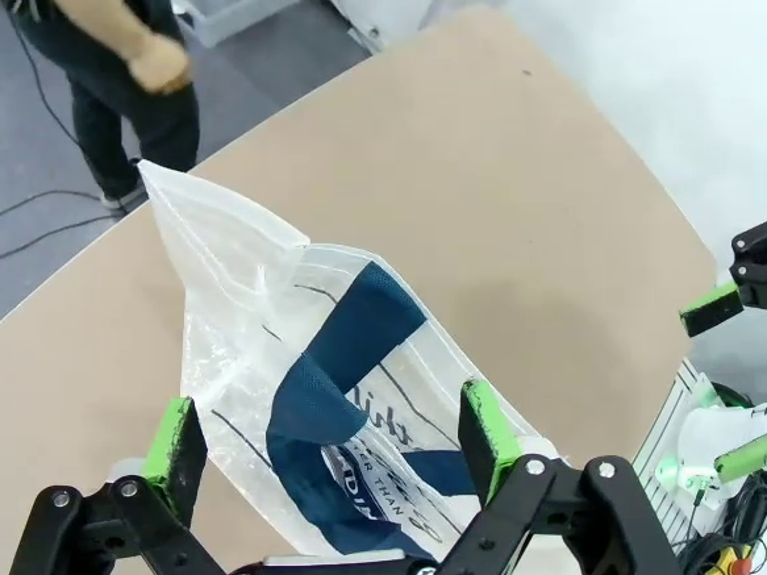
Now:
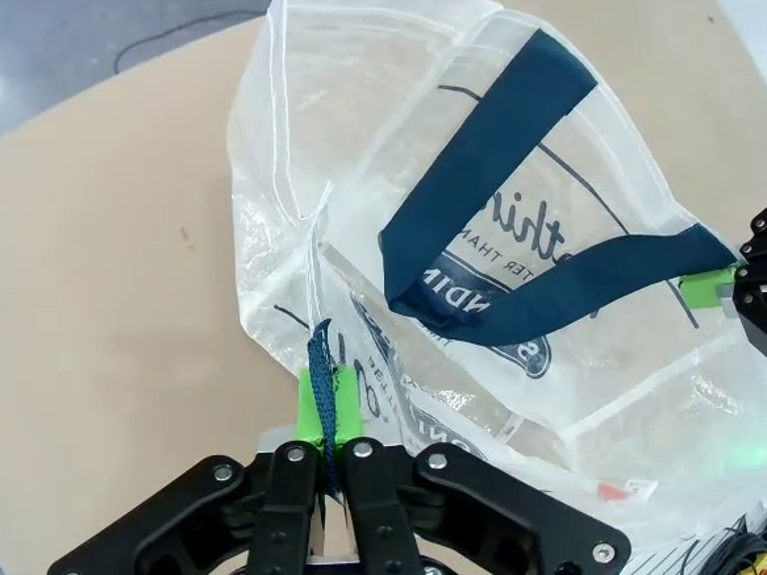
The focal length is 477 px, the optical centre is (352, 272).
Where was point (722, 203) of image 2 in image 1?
[564, 290]
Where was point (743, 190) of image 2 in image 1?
[590, 259]
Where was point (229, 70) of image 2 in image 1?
[30, 353]
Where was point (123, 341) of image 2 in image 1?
out of view
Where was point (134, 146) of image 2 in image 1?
out of view
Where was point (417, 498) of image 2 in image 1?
on the gripper
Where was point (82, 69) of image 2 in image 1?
out of view
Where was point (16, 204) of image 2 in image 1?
out of view
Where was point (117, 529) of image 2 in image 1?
on the gripper
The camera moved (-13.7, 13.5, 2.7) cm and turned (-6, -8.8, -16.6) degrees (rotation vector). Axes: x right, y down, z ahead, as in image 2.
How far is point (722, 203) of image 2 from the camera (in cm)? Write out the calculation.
Match in image 1: (564, 290)
Lens distortion: too large to triangulate
Depth ≈ 45.4 cm
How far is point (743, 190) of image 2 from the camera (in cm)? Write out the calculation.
Match in image 1: (590, 259)
Lens distortion: too large to triangulate
Depth ≈ 46.6 cm
